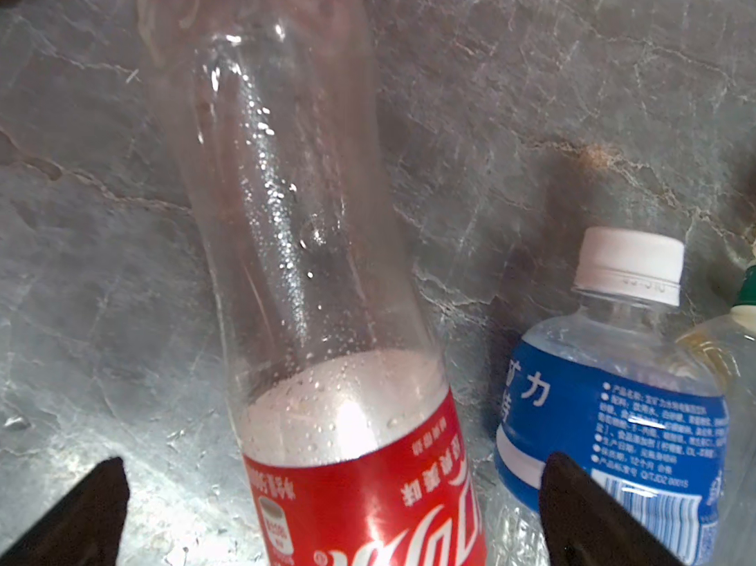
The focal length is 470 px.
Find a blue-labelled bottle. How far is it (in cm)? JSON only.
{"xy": [612, 399], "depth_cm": 13.5}
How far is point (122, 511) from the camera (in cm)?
9.3
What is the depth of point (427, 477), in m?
0.111
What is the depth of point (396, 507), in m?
0.107
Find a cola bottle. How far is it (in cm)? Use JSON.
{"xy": [354, 404], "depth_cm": 10.8}
